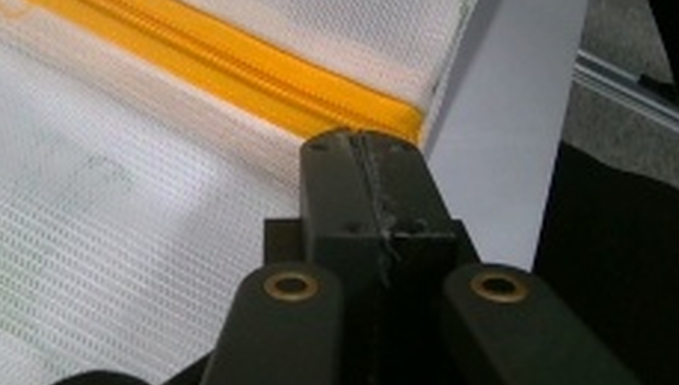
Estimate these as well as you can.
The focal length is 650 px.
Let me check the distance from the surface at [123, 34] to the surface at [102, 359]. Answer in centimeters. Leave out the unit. 5.9
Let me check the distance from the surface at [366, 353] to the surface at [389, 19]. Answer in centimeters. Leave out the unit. 7.3
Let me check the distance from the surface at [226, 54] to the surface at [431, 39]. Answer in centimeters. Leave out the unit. 4.0
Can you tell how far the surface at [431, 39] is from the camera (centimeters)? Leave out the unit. 12.8
